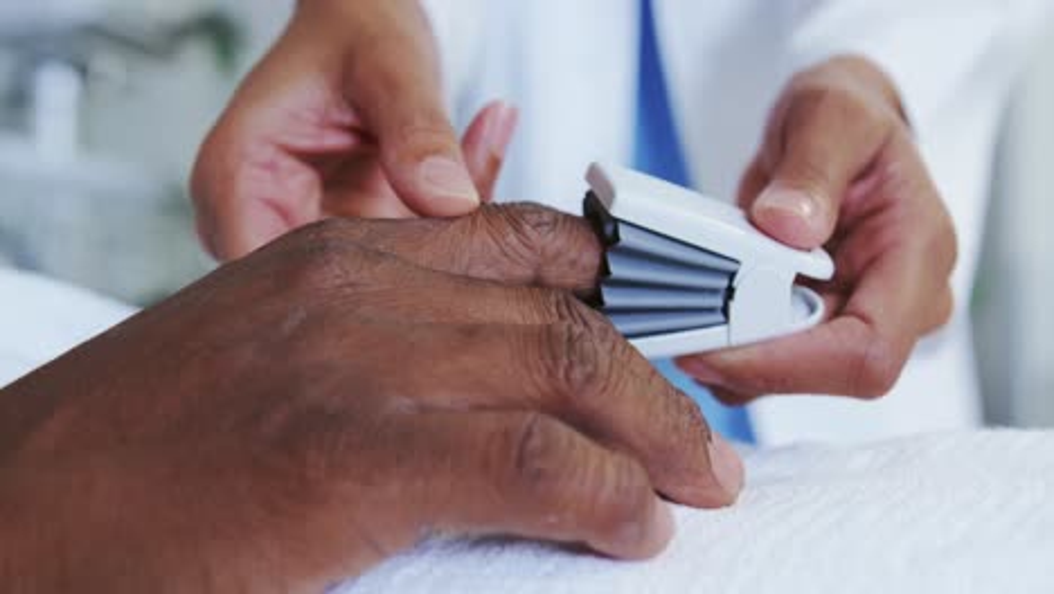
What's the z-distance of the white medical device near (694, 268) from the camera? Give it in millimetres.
439 mm
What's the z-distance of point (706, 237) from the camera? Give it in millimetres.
434 mm
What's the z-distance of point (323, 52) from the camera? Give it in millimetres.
562 mm
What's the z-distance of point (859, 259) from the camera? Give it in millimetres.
539 mm
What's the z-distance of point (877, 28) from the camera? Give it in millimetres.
642 mm
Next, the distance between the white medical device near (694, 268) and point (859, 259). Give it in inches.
4.5 in
